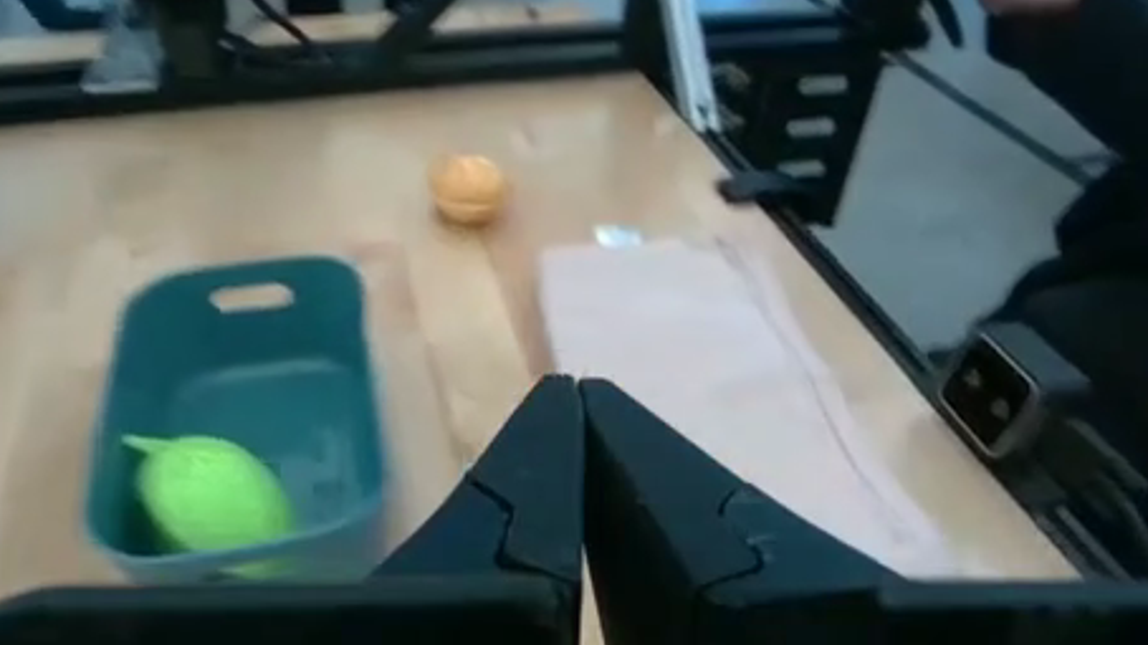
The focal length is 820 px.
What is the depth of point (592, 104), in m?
0.663
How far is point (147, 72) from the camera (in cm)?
63.9
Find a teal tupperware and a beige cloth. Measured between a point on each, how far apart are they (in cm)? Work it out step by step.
Teal tupperware: at (241, 368), depth: about 39.7 cm
Beige cloth: at (668, 319), depth: about 42.5 cm
Difference across the image: about 21.4 cm
Depth difference = 42.5 - 39.7 = 2.8 cm
Straight-line distance = sqrt(difference across the image^2 + depth difference^2) = sqrt(21.4^2 + 2.8^2) = 21.6 cm
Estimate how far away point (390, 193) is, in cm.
54.7
